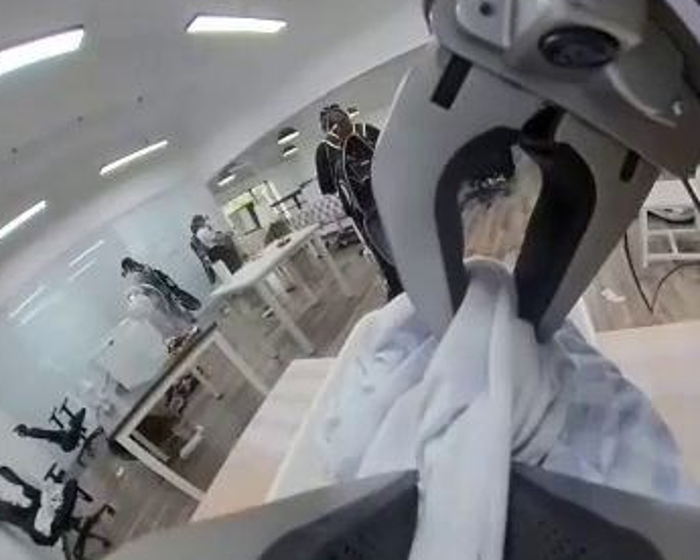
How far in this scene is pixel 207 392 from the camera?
289.0 cm

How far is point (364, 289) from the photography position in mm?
3043

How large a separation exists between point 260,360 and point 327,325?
2.423 feet

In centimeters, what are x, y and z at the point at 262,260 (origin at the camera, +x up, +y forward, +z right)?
(16.1, 257.5, -71.3)

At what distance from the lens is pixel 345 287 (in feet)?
10.154

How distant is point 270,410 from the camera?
716 mm

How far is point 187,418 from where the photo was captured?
8.719 feet

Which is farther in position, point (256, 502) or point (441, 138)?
point (256, 502)

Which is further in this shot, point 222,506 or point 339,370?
point 222,506

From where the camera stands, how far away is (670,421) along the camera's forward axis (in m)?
0.213

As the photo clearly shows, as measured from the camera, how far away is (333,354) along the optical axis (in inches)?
90.64

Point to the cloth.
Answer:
[475, 396]

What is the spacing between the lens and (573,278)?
85 millimetres

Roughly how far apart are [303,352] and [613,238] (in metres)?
2.628

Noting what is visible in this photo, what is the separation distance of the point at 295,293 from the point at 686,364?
12.977 ft

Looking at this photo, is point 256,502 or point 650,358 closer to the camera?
point 650,358

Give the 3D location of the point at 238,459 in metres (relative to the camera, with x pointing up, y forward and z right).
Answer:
(-0.386, 0.628, -0.269)
